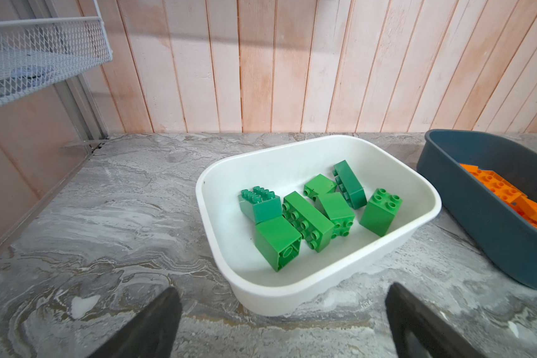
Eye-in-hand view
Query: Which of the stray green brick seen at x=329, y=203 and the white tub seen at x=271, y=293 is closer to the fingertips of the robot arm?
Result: white tub
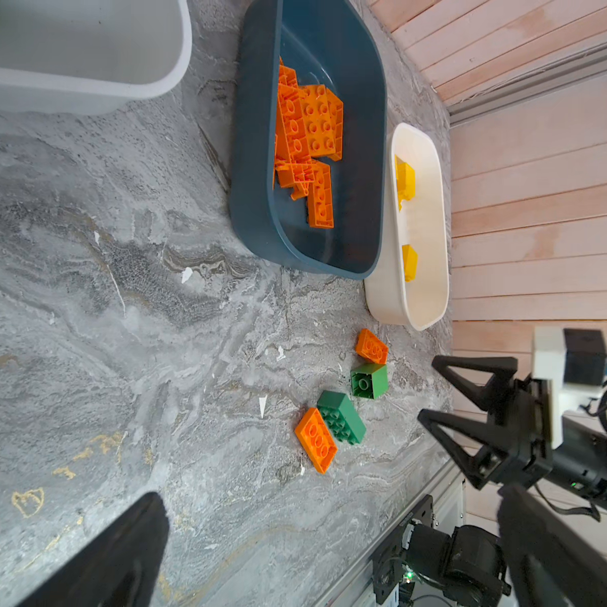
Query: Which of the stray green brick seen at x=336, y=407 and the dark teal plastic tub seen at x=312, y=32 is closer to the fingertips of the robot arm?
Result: stray green brick
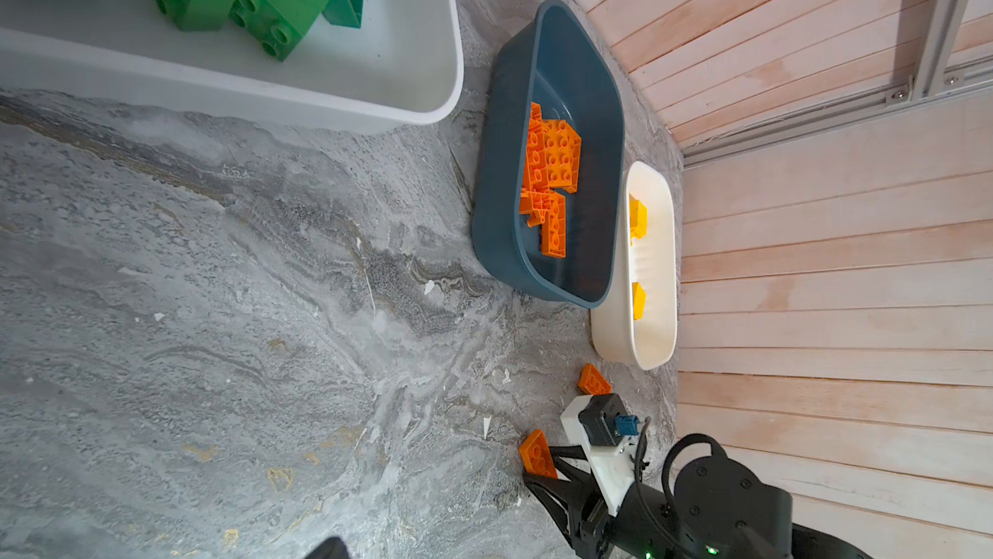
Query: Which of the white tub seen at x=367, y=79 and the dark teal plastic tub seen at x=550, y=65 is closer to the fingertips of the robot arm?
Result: white tub
